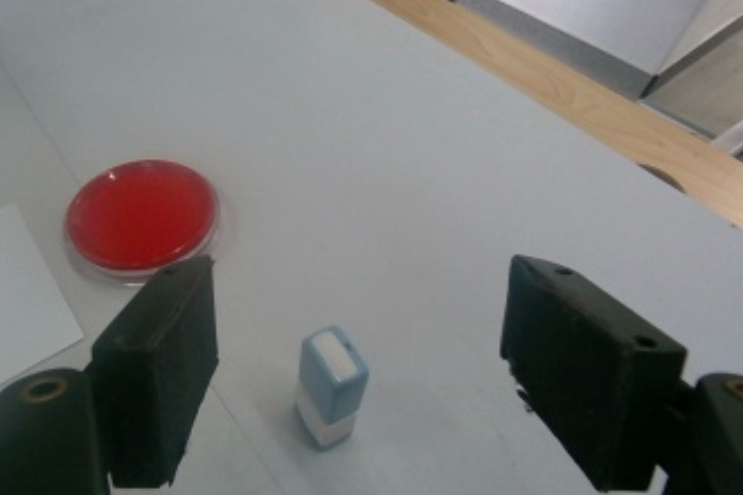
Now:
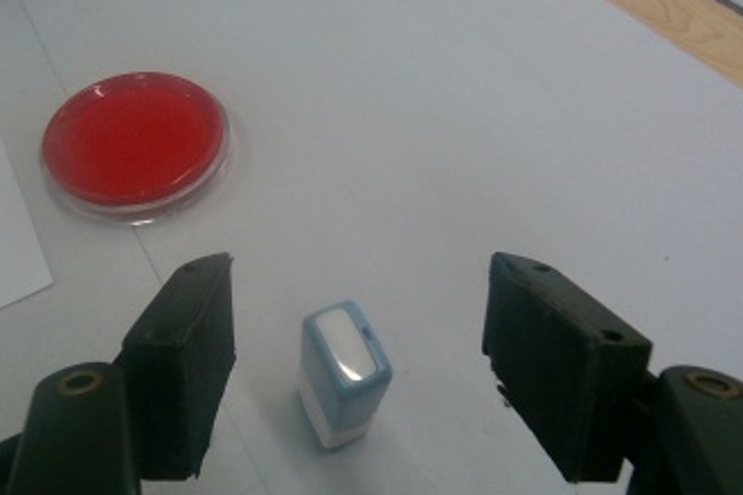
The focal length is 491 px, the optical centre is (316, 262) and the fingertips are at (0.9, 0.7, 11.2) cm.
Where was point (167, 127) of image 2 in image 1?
[170, 204]
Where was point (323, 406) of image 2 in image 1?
[318, 407]
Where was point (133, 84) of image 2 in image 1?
[139, 170]
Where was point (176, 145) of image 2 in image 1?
[177, 218]
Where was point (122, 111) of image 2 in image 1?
[131, 192]
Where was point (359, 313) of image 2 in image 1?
[341, 333]
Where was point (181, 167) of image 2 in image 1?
[183, 236]
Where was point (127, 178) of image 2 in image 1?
[138, 247]
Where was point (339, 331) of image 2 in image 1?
[330, 347]
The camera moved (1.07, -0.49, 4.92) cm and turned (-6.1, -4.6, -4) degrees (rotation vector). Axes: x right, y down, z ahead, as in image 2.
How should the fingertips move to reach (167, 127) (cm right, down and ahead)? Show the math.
Same point in image 1: (170, 204)
Lens distortion: small
Without the rotation = (170, 204) rotated by (6.1, 4.6, 4) degrees = (216, 143)
Shift in x = 216 - 167 = 49 px
Pixels from centre = 216 - 316 = -100 px
Depth = (focal length * move right - pixels from centre * move ahead) / shift = (491 * 1.07 - (-100) * 4.92) / 49 = (525.37 - (-492)) / 49 = 1017.37 / 49 = 20.8 cm
Right of the camera = (x - centre x) * depth / focal length = (167 - 316) * 20.8 / 491 = -6.3 cm
Down from the camera = (y - centre y) * depth / focal length = (127 - 262) * 20.8 / 491 = -5.7 cm
From the fingertips = (right, down, depth) - fingertips = (-6.3, -5.7, 20.8) - (0.9, 0.7, 11.2) = (-7.2, -6.4, 9.6) cm
Would the fingertips close on that exact spot? no
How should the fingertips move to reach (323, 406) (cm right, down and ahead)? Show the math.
Same point in image 1: (318, 407)
Lens distortion: small
Without the rotation = (318, 407) rotated by (6.1, 4.6, 4) degrees = (349, 353)
Shift in y = 353 - 406 = -53 px
Pixels from centre = 353 - 262 = 91 px
Depth = (focal length * move down - pixels from centre * move ahead) / shift = (491 * (-0.49) - 91 * 4.92) / (-53) = (-240.59 - 447.72) / (-53) = -688.31 / (-53) = 13.0 cm
Right of the camera = (x - centre x) * depth / focal length = (323 - 316) * 13.0 / 491 = 0.2 cm
Down from the camera = (y - centre y) * depth / focal length = (406 - 262) * 13.0 / 491 = 3.8 cm
From the fingertips = (right, down, depth) - fingertips = (0.2, 3.8, 13.0) - (0.9, 0.7, 11.2) = (-0.7, 3.1, 1.8) cm
Would the fingertips close on that exact spot? no
